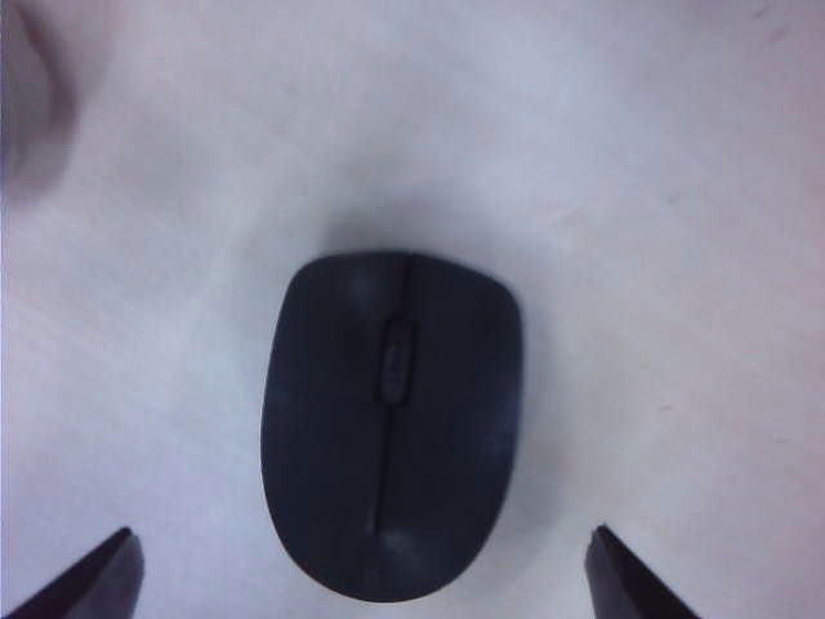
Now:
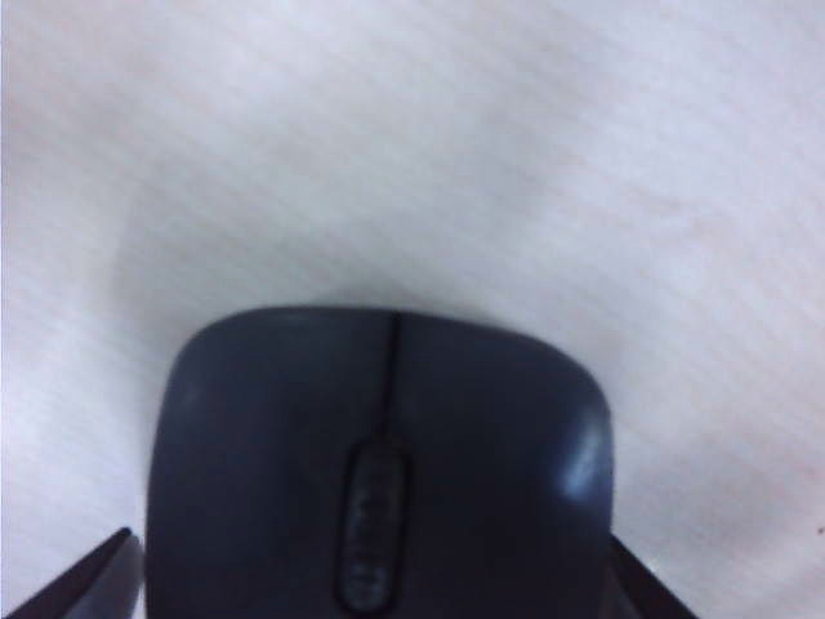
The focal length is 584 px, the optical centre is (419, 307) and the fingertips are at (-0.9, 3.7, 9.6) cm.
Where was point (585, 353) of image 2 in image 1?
[512, 287]
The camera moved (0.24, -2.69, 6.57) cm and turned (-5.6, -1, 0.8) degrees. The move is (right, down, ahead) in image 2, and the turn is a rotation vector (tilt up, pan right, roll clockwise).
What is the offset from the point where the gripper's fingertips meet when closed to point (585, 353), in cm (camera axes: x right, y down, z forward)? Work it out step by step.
Same point in image 1: (512, 287)
Lens distortion: small
With the camera's turn undone = (512, 287) rotated by (5.6, 1, -0.8) degrees = (523, 228)
Parallax in y = 228 − 353 = -125 px
Pixels from centre = 228 − 307 = -79 px
Depth = (focal length × move down − pixels from centre × move ahead) ÷ parallax = (584 × (-2.69) − (-79) × 6.57) ÷ (-125) = (-1570.96 − (-519.03)) ÷ (-125) = -1051.93 ÷ (-125) = 8.4 cm
Right of the camera = (x − centre x) × depth ÷ focal length = (585 − 419) × 8.4 ÷ 584 = 2.4 cm
Down from the camera = (y − centre y) × depth ÷ focal length = (353 − 307) × 8.4 ÷ 584 = 0.7 cm
Offset = (right, down, depth) − fingertips = (2.4, 0.7, 8.4) − (-0.9, 3.7, 9.6) = (3.3, -3.0, -1.2) cm
Between the fingers? no
